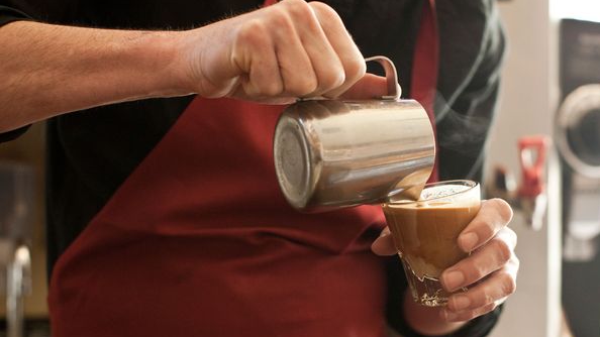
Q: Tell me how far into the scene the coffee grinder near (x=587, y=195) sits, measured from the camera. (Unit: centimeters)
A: Roughly 166.1 cm.
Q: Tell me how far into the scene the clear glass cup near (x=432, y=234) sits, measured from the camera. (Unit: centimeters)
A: Roughly 90.2 cm.
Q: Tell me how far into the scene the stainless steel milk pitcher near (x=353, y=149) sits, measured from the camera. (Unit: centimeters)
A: Roughly 81.6 cm.
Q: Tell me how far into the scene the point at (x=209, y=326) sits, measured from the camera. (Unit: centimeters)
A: Roughly 97.4 cm.
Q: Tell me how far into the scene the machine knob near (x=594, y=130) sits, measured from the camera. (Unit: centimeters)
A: Roughly 162.0 cm.
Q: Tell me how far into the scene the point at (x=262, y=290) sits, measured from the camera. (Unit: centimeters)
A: Roughly 98.5 cm.
